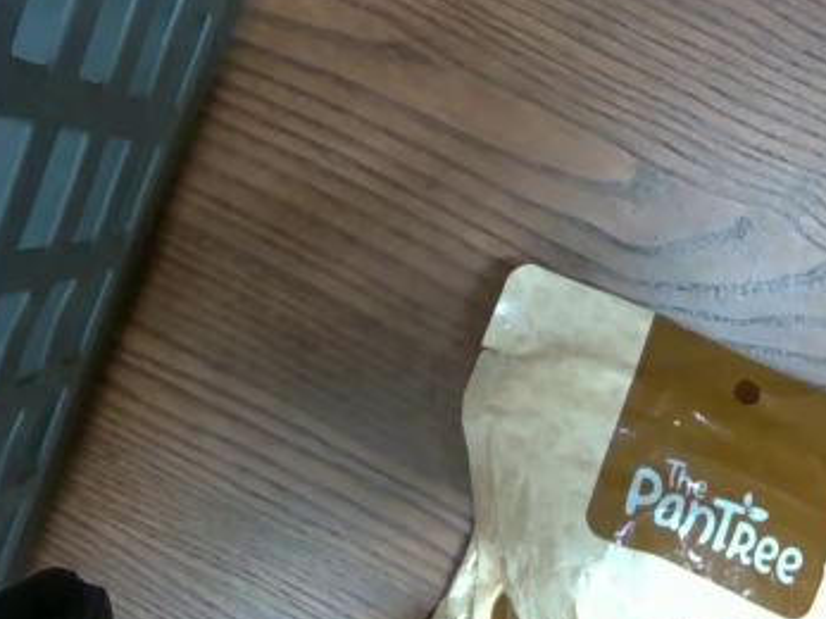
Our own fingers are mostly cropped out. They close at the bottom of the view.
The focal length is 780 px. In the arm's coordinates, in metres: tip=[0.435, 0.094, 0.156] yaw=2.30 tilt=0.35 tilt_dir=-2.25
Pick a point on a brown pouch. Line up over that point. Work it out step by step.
Brown pouch: at (698, 496)
Going straight down, the gripper lands at: (488, 410)
Error right in the picture ≈ 0.058 m
Error up in the picture ≈ -0.021 m
Picture right, in the arm's axes = (cos(yaw), sin(yaw)) = (cos(2.30), sin(2.30)) = (-0.666, 0.746)
Picture up, in the arm's axes = (-sin(yaw), cos(yaw)) = (-0.746, -0.666)
Move = error right * picture right + error up * picture up = 0.058 * (-0.666, 0.746) + (-0.021) * (-0.746, -0.666) = (-0.023, 0.057) m
Target = tip + move = (0.435, 0.094) + (-0.023, 0.057) = (0.412, 0.151) m
Length of the move = sqrt((-0.023)^2 + 0.057^2) = 0.061 m
Lined up before the move (within 0.02 m)? 0.061 >= 0.02, so no
